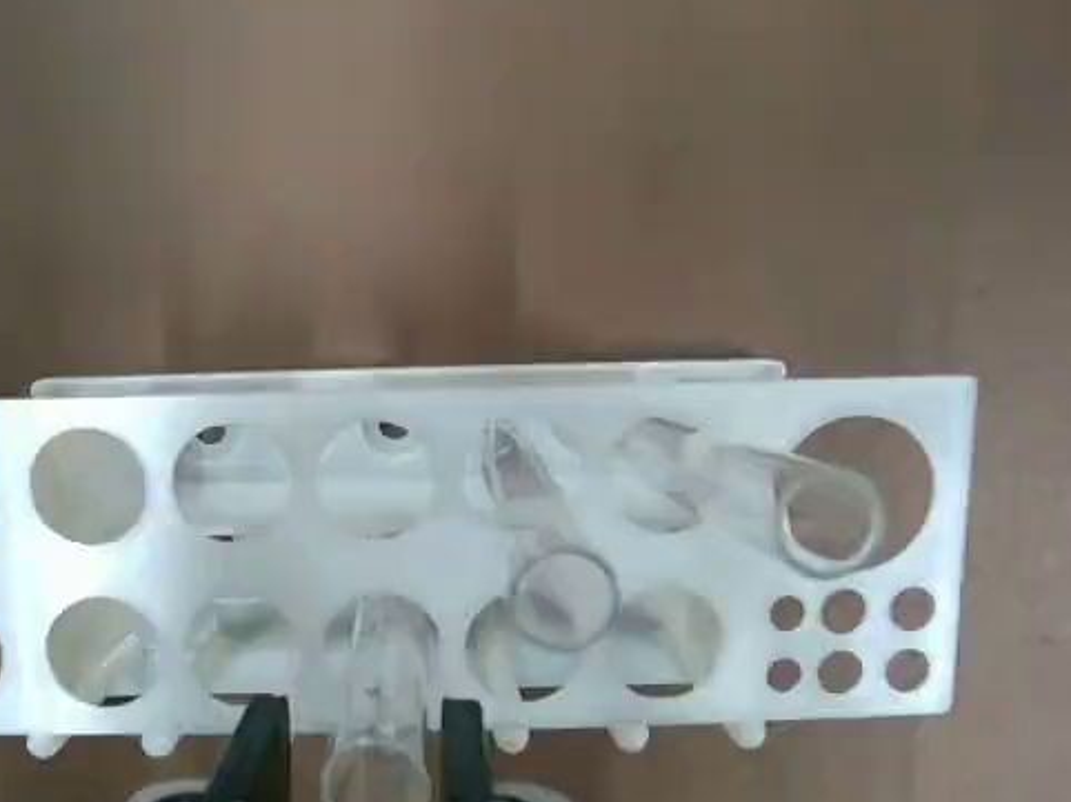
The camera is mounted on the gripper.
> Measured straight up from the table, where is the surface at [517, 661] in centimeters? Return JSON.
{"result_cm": 9.5}
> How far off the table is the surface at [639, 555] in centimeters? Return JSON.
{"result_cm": 9.6}
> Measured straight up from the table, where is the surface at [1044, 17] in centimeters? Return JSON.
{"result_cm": 0.0}
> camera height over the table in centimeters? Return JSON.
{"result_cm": 26.0}
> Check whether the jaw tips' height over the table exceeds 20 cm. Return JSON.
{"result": false}
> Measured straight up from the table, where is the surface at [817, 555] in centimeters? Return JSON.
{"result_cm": 10.2}
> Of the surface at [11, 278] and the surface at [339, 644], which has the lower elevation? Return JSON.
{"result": "surface at [11, 278]"}
